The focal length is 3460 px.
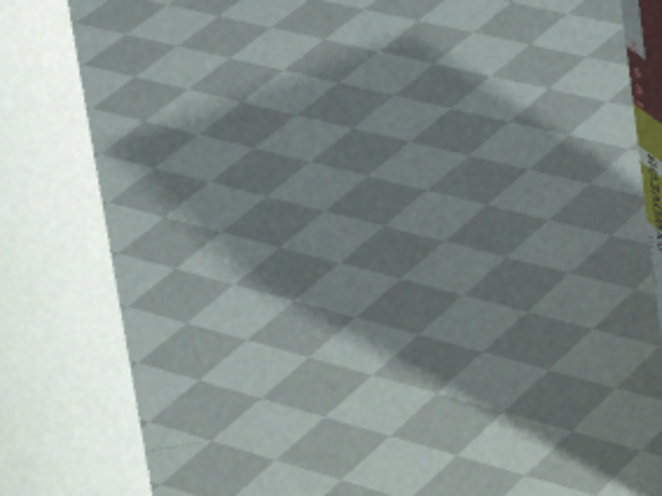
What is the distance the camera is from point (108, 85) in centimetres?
116.7

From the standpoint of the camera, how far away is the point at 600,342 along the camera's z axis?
98.7cm

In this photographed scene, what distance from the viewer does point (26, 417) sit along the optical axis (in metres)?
0.35

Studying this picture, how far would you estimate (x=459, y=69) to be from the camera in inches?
44.89

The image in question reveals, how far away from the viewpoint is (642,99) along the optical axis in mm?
865

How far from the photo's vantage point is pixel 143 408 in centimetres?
99.4
